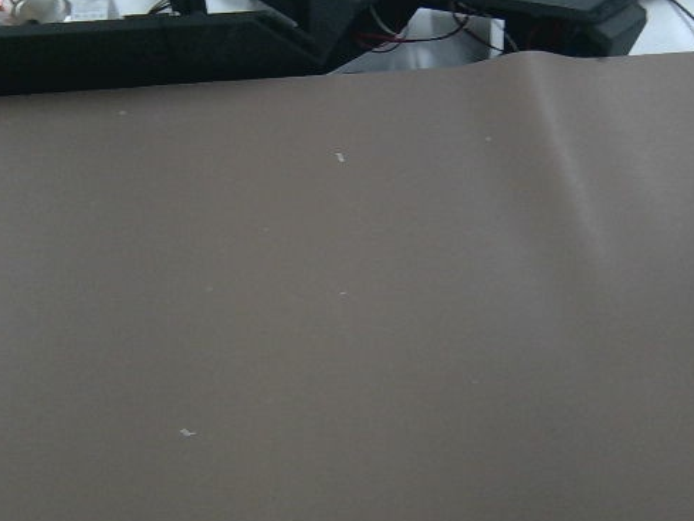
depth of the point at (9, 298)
In this image, the depth of the point at (9, 298) is roughly 42.8 centimeters.
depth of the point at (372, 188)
In this image, the depth of the point at (372, 188) is roughly 46.8 centimeters.
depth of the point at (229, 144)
In this image, the depth of the point at (229, 144) is roughly 48.3 centimeters.
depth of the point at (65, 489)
In this image, the depth of the point at (65, 489) is roughly 37.6 centimeters.
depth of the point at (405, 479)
In this image, the depth of the point at (405, 479) is roughly 38.0 centimeters.
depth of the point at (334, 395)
In this image, the depth of the point at (334, 395) is roughly 40.2 centimeters.
